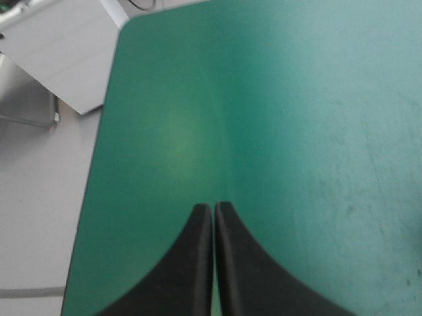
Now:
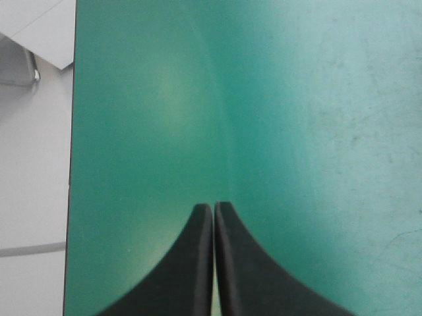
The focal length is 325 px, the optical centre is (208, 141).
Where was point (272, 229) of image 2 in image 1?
hidden
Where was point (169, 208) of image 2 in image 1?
hidden
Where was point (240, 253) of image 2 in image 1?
on the gripper
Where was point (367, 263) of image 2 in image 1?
out of view
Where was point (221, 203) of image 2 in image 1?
on the gripper
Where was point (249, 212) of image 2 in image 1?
hidden
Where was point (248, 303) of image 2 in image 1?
on the gripper
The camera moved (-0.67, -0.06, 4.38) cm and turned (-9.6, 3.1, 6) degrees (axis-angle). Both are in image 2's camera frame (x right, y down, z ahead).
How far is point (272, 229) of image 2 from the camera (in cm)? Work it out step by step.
Match in image 1: hidden, so can't triangulate
Depth ≈ 30.5 cm
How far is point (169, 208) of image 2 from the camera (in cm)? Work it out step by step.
Match in image 1: hidden, so can't triangulate
Depth ≈ 33.7 cm
